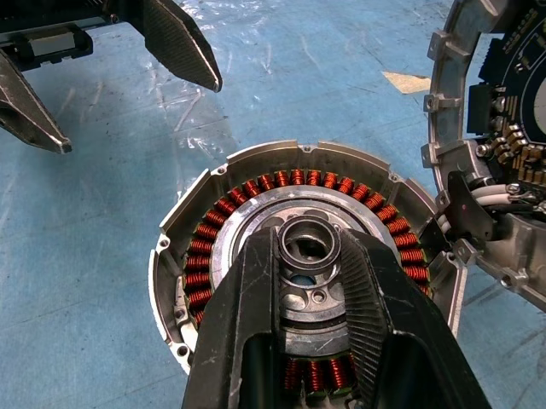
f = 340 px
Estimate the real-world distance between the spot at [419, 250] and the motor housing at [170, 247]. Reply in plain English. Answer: Close to 7.9 centimetres.
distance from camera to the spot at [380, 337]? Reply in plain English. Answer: It's roughly 6.2 centimetres from the lens.
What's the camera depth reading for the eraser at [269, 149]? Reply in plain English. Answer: I can't spot any eraser.
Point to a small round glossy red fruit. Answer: I'd need a view that shows the small round glossy red fruit, and this one doesn't.
